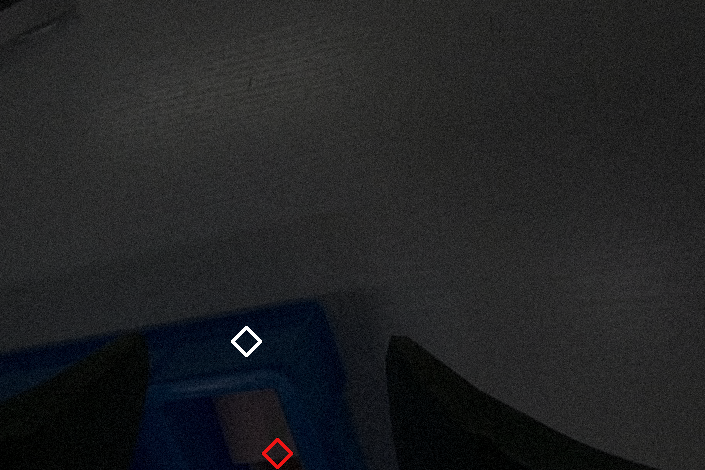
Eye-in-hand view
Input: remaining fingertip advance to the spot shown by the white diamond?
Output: About 0.095 m
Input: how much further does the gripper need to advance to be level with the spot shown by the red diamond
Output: About 0.067 m
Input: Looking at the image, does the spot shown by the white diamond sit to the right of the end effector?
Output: No
